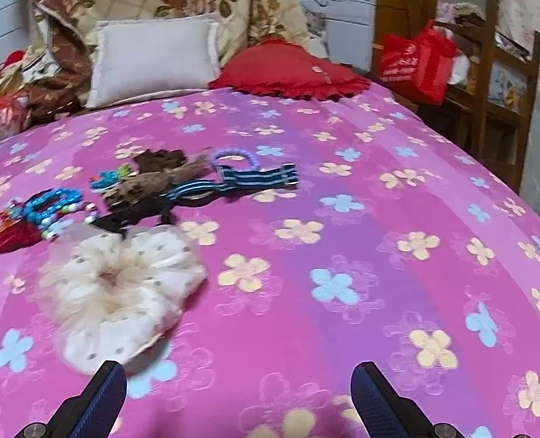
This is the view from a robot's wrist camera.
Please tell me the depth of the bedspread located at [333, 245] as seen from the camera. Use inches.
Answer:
11.0in
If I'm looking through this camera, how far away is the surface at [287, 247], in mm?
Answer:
273mm
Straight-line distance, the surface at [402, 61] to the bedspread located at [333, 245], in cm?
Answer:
117.6cm
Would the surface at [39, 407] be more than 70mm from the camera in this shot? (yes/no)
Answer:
yes
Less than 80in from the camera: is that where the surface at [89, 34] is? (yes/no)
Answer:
yes
